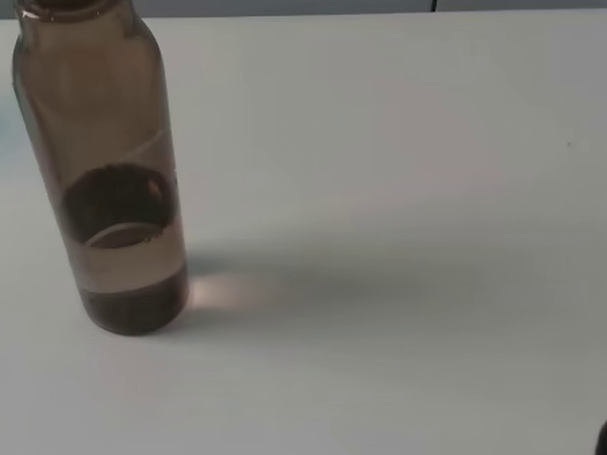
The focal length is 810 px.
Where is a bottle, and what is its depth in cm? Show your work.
Position in the image: (100, 153)
Edges: (30, 138), (170, 118)
Apparent size = √((170 - 30)² + (138 - 118)²) = 141 px
Real size ≈ 6.4 cm
Distance = focal length × real size / apparent size = 810 × 6.4 / 141 = 36.8 cm
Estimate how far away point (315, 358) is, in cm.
44.5
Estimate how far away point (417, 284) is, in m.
0.476
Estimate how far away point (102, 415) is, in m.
0.428
